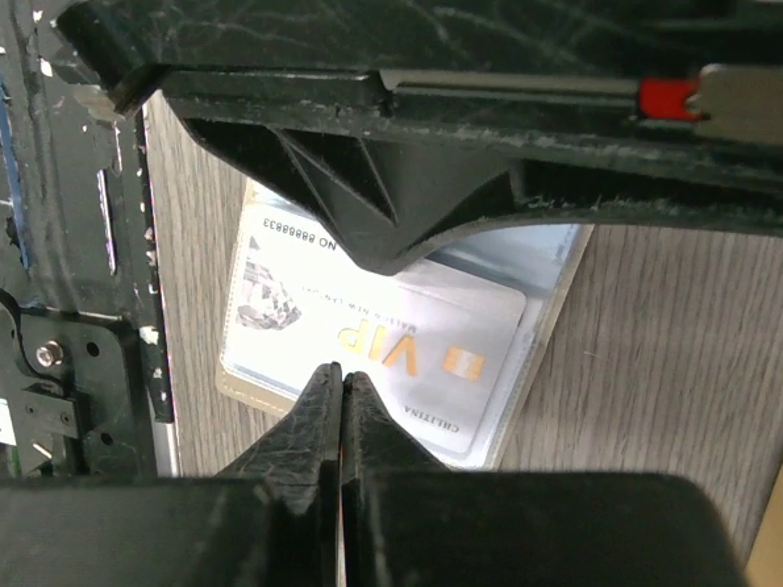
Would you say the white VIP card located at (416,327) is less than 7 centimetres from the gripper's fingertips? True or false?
True

